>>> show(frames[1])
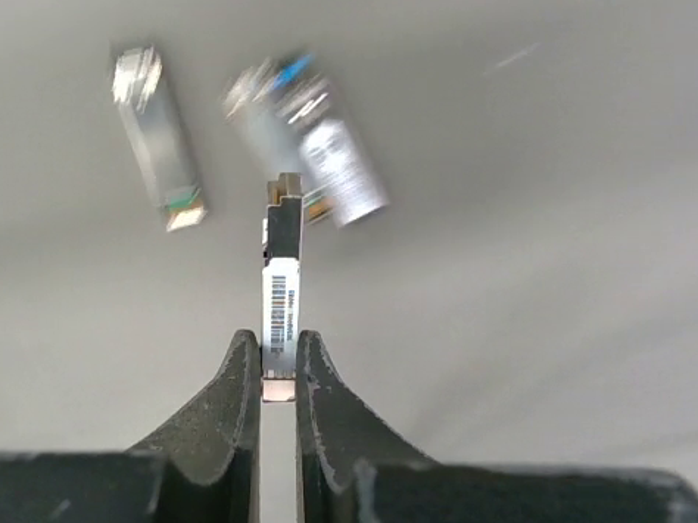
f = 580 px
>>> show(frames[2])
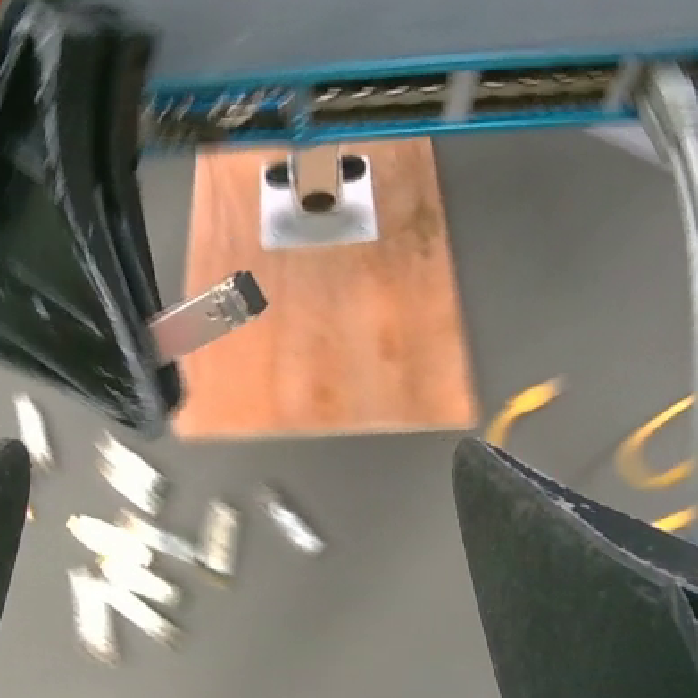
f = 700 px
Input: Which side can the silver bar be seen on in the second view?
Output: left
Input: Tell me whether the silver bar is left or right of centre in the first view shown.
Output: left
